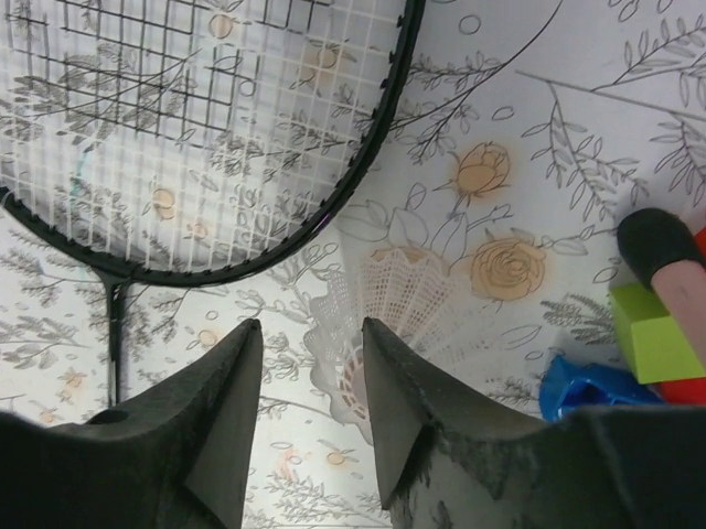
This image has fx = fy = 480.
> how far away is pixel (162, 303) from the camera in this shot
About 8.7 inches from the camera.
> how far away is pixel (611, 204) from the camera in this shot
About 6.7 inches from the camera.
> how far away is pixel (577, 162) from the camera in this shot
About 6.6 inches from the camera.
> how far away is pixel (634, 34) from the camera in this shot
About 5.9 inches from the camera.
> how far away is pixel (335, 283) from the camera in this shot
About 7.9 inches from the camera.
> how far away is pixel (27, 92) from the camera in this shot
About 7.3 inches from the camera.
